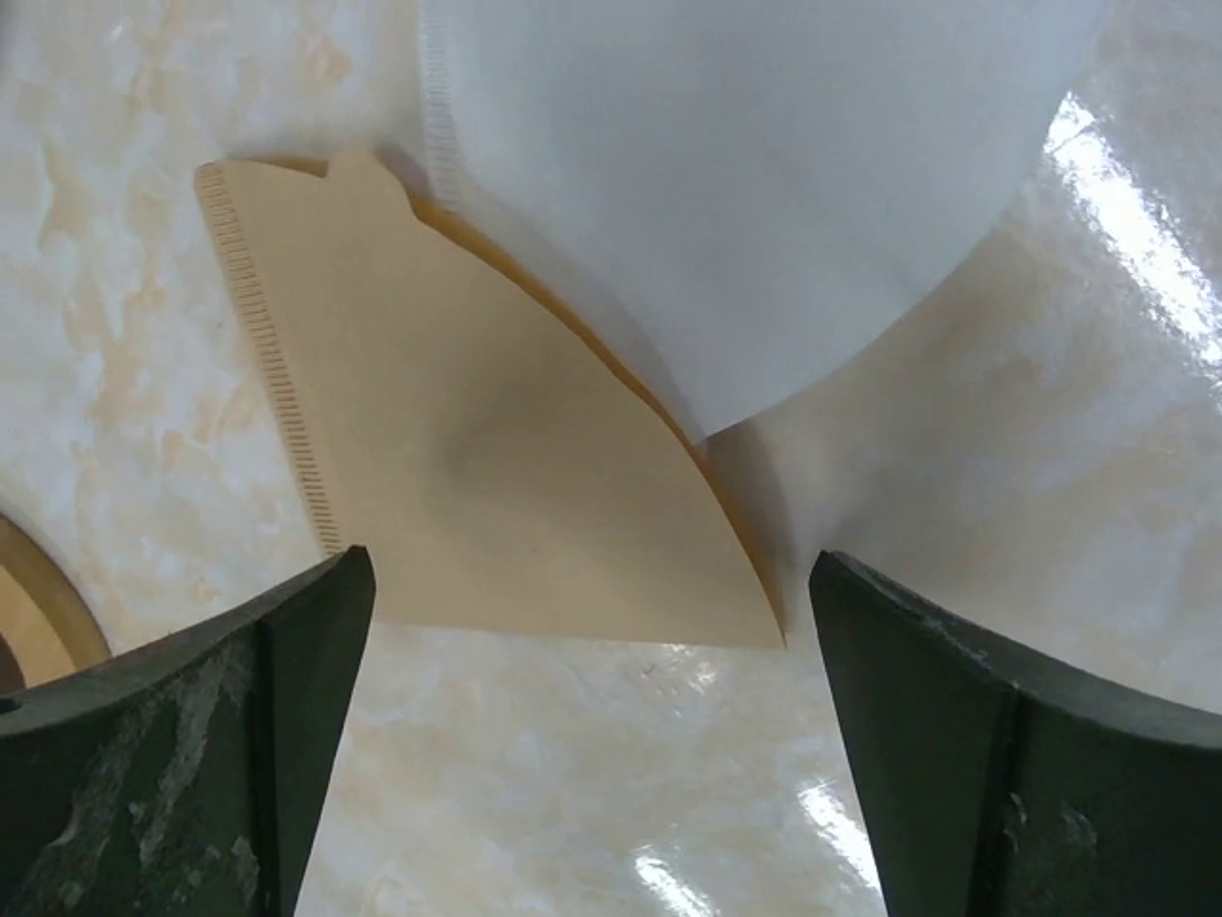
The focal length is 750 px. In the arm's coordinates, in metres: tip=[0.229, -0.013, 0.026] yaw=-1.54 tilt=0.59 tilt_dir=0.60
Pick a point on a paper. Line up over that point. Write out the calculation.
Paper: at (464, 438)
Going straight down, the gripper lands at: (608, 543)
Offset right in the image: about -0.031 m
Offset up in the image: about 0.020 m
Image right, in the arm's axes = (cos(yaw), sin(yaw)) = (cos(-1.54), sin(-1.54)) = (0.031, -1.000)
Image up, in the arm's axes = (-sin(yaw), cos(yaw)) = (1.000, 0.031)
Move = offset right * image right + offset up * image up = -0.031 * (0.031, -1.000) + 0.020 * (1.000, 0.031) = (0.019, 0.032) m
New position = tip + move = (0.229, -0.013) + (0.019, 0.032) = (0.248, 0.019) m
Distance to move = sqrt(0.019^2 + 0.032^2) = 0.037 m
Lined up to begin with (within 0.02 m)? 0.037 >= 0.02, so no
